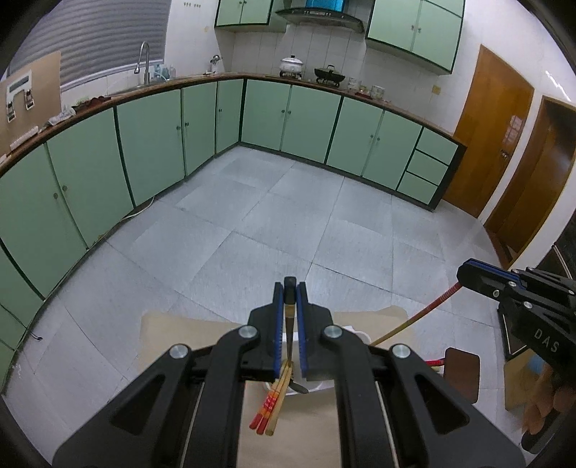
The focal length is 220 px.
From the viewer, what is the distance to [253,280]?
106.9cm

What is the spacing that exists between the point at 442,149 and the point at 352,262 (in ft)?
4.446

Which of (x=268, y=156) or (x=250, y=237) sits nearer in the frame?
(x=250, y=237)

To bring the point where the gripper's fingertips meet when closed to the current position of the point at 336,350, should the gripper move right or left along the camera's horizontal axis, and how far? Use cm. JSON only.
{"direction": "right", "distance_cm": 1.8}

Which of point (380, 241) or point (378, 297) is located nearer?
point (378, 297)

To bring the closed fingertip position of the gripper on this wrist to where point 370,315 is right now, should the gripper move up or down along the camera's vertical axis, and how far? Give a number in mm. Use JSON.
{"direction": "down", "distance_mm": 139}

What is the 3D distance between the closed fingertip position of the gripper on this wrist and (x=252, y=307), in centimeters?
89.6

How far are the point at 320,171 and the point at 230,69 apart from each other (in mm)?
1733

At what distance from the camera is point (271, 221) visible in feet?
4.613

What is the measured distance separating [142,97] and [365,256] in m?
1.657

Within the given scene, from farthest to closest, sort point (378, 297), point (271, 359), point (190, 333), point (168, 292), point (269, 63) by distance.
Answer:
point (269, 63) → point (378, 297) → point (168, 292) → point (190, 333) → point (271, 359)

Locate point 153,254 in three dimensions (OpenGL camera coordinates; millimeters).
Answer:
(-749, -97, -1052)

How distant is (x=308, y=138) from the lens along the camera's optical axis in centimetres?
193.3

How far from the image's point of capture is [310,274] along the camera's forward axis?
1154 millimetres

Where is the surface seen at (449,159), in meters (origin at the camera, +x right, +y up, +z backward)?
(1.432, 0.690, -1.516)

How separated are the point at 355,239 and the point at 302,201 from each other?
0.490m

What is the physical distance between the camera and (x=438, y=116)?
170.3 centimetres

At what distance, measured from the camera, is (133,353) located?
0.665 m

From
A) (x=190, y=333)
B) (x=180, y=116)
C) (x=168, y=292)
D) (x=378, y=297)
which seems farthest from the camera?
(x=180, y=116)

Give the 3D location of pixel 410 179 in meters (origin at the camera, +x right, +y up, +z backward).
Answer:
(1.130, 0.534, -1.802)

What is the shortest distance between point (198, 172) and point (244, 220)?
2.420 ft

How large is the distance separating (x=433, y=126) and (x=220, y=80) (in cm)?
184.7

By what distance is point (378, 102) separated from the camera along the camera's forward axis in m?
1.518

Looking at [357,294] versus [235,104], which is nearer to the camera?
[357,294]

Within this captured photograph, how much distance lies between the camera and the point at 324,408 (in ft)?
0.957

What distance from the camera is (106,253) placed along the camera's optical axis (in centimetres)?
97.0

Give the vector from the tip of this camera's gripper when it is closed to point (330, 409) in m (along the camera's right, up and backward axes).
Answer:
(0.071, -0.263, -0.161)
